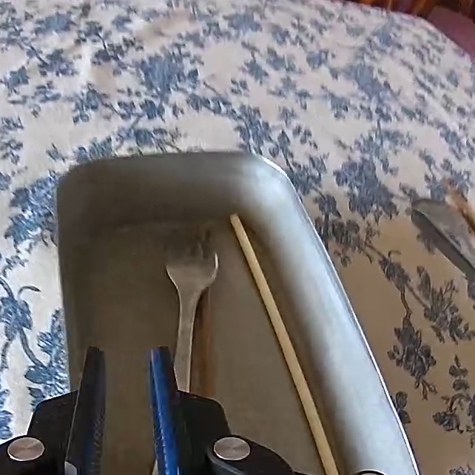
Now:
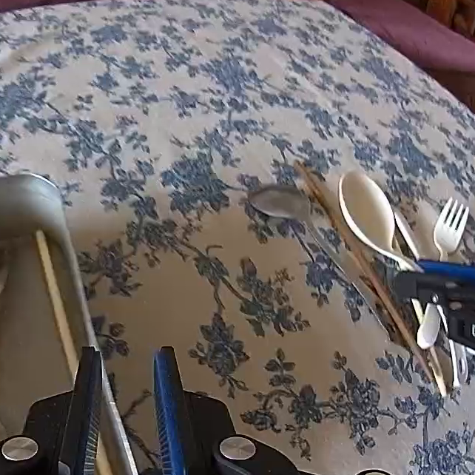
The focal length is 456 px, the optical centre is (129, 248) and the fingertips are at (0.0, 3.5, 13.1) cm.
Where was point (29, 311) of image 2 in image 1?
[233, 300]
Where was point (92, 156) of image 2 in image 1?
[264, 144]
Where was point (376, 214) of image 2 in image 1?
out of view
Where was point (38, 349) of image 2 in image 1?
[251, 342]
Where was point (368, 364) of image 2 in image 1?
out of view
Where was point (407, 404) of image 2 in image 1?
out of view
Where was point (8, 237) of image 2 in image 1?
[197, 218]
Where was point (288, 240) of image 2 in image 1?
[450, 253]
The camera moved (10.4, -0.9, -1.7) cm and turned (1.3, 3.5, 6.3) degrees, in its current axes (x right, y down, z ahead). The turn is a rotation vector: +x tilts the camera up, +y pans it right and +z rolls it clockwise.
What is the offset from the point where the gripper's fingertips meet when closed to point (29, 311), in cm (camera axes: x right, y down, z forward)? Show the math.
In image 1: (233, 300)
Lens distortion: small
Without the rotation = (233, 300) rotated by (-1.3, -3.5, -6.3) degrees = (210, 300)
Parallax in x = 210 − 29 = 181 px
Pixels from centre = 210 − 129 = 81 px
Depth = (focal length × move right − pixels from centre × move ahead) ÷ parallax = (456 × 10.4 − 81 × (-1.7)) ÷ 181 = (4742.4 − (-137.7)) ÷ 181 = 4880.1 ÷ 181 = 27.0 cm
Right of the camera = (x − centre x) × depth ÷ focal length = (29 − 129) × 27.0 ÷ 456 = -5.9 cm
Down from the camera = (y − centre y) × depth ÷ focal length = (311 − 248) × 27.0 ÷ 456 = 3.7 cm
Offset = (right, down, depth) − fingertips = (-5.9, 3.7, 27.0) − (0.0, 3.5, 13.1) = (-5.9, 0.2, 13.9) cm
If I closed now, would that point be between the fingertips? no
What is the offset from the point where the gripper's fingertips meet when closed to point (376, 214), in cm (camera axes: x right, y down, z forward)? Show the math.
In image 1: out of view, so can't triangulate
Depth by eye ≈ 30.5 cm
Right of the camera ≈ 18.6 cm
Down from the camera ≈ -2.6 cm
Offset = (right, down, depth) − fingertips = (18.6, -2.6, 30.5) − (0.0, 3.5, 13.1) = (18.6, -6.1, 17.4) cm
If I closed now, would that point be between the fingertips? no
